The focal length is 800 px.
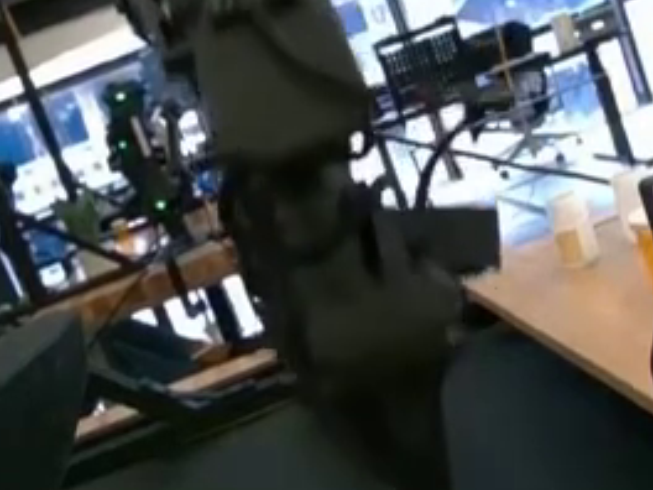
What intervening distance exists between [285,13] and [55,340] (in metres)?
0.220

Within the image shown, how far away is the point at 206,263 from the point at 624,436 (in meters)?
1.257

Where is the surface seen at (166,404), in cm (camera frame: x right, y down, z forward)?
(-15.5, 15.5, 78.7)

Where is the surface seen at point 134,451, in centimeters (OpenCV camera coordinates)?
(-19.1, 20.5, 80.3)

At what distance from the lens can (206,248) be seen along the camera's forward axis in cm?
172.8

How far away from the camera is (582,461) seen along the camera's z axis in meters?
0.510

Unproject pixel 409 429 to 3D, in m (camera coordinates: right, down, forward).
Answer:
(0.031, 0.070, 0.310)

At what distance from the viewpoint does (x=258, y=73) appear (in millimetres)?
291

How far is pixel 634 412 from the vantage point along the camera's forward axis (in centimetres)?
54.4

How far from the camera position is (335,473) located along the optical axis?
61.7 centimetres

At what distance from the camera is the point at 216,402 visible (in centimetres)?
79.6

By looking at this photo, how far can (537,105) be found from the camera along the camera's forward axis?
401.6 cm

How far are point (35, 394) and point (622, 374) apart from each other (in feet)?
1.415

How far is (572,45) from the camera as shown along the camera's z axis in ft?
13.300

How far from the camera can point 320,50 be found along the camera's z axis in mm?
294

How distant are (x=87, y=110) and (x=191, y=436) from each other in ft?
11.606
